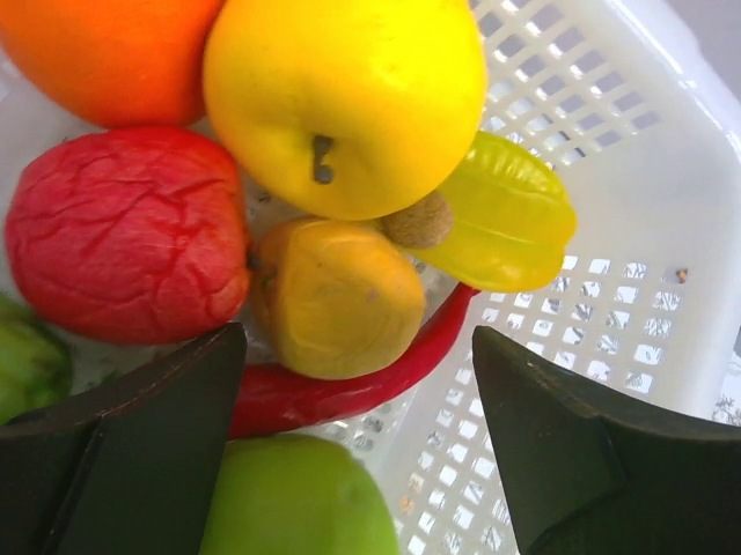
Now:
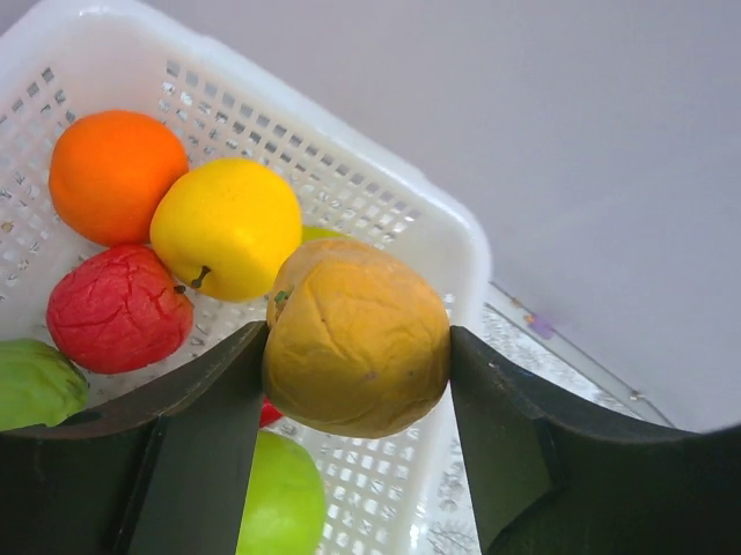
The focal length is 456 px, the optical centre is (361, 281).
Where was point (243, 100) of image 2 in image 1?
out of view
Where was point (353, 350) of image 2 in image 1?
moved
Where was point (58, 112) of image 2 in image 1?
out of view
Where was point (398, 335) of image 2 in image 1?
moved
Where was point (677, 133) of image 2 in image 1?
out of view
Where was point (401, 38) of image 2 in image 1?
out of view
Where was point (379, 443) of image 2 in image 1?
hidden
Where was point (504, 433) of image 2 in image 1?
on the gripper
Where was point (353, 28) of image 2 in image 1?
out of view
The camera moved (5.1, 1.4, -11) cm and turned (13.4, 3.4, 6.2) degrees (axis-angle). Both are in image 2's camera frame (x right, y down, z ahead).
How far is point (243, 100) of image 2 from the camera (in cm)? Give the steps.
Same point in image 1: out of view, so can't triangulate
Depth by eye ≈ 24.5 cm
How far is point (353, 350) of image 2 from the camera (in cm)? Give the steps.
Same point in image 1: it moved, so can't triangulate
Depth by eye ≈ 11.3 cm
